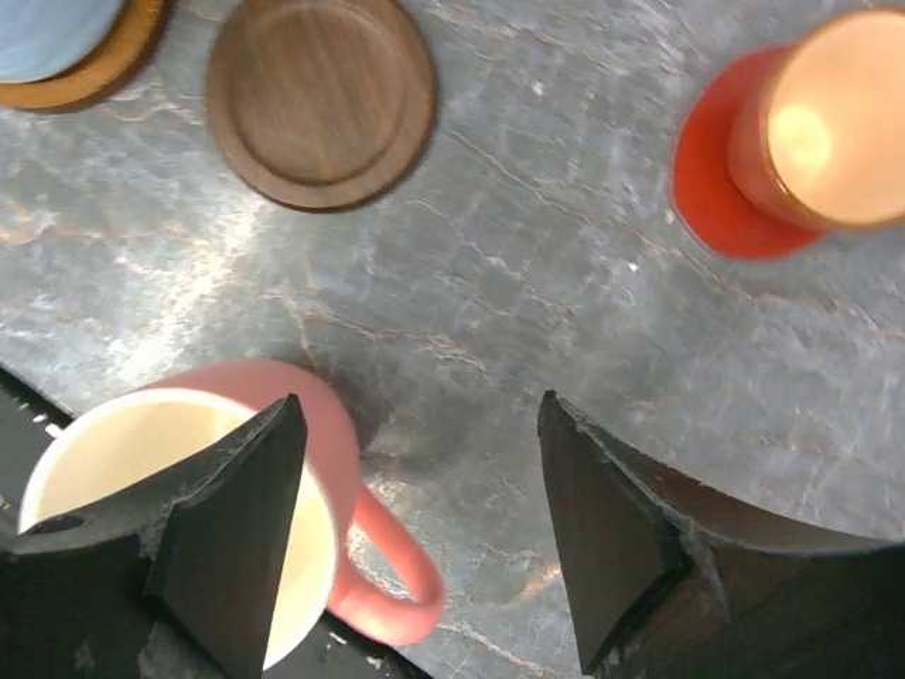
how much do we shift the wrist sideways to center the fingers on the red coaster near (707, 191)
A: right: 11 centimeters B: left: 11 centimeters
A

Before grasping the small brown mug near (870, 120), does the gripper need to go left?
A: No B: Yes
A

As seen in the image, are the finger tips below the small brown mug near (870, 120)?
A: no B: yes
B

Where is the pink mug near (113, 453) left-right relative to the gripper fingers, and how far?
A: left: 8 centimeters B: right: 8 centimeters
A

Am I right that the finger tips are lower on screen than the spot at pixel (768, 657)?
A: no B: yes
A

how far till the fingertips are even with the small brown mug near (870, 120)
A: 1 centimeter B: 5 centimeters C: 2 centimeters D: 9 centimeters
D

